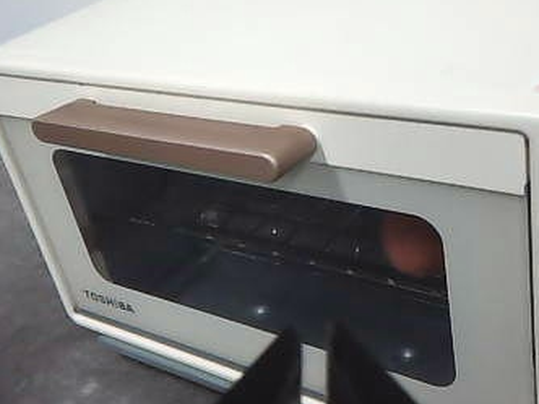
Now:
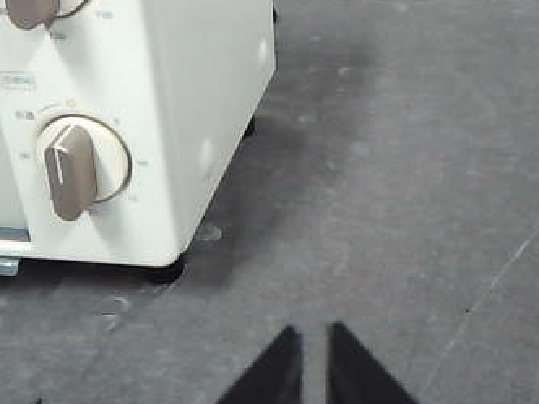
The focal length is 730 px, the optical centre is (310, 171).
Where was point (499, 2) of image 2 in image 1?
out of view
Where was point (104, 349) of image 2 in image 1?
out of view
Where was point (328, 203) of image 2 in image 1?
out of view
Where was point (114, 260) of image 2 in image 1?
out of view
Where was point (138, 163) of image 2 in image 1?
out of view
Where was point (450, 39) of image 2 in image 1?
out of view
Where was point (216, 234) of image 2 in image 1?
out of view
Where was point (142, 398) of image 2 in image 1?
out of view
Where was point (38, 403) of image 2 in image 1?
out of view
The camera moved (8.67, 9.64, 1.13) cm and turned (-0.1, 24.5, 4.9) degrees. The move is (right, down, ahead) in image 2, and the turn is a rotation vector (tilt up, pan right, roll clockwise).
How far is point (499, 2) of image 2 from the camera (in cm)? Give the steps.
Same point in image 1: out of view, so can't triangulate
Depth by eye ≈ 67.4 cm
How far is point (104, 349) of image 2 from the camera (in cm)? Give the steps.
Same point in image 1: out of view, so can't triangulate
Depth by eye ≈ 30.0 cm
